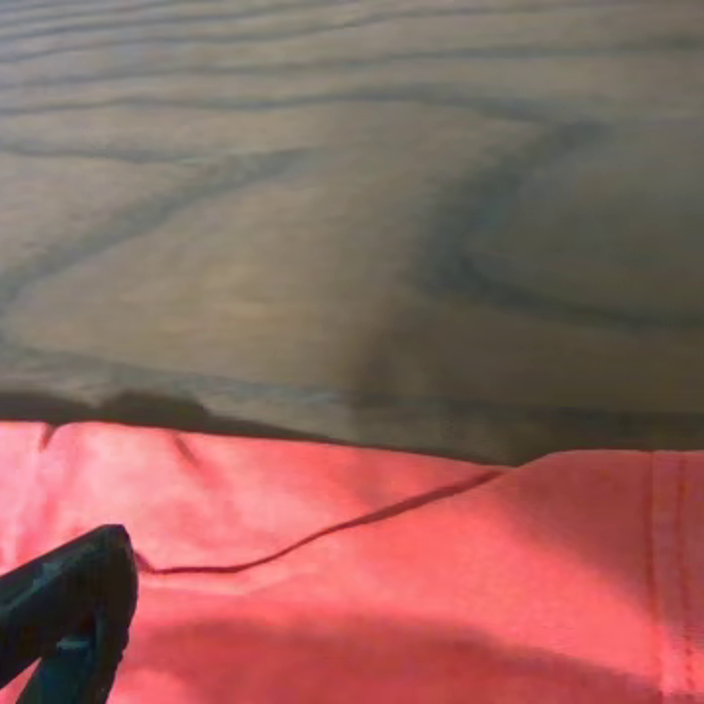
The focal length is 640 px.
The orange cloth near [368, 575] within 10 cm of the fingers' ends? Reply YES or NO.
YES

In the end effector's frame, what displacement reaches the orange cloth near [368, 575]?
left by 1.7 cm, down by 3.2 cm, forward by 3.4 cm

